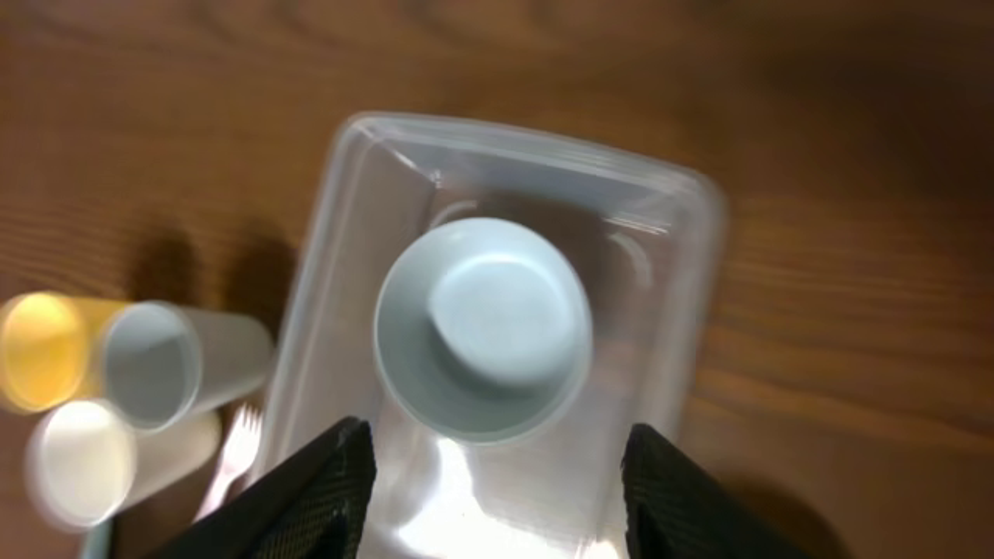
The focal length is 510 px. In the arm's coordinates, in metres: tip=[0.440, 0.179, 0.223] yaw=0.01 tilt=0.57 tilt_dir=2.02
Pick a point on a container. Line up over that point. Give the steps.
Container: pixel (513, 499)
Spot straight below the gripper: (582, 372)
Error right in the image ≈ -0.052 m
Error up in the image ≈ -0.089 m
Image right, in the arm's axes = (cos(yaw), sin(yaw)) = (cos(0.01), sin(0.01)) = (1.000, 0.010)
Image up, in the arm's axes = (-sin(yaw), cos(yaw)) = (-0.010, 1.000)
Move = error right · image right + error up · image up = -0.052 · (1.000, 0.010) + (-0.089) · (-0.010, 1.000) = (-0.051, -0.090) m
Target = tip + move = (0.440, 0.179) + (-0.051, -0.090) = (0.389, 0.089) m
Distance to move = √((-0.051)² + (-0.090)²) = 0.103 m
Already lined up (within 0.02 m)? 0.103 ≥ 0.02, so no
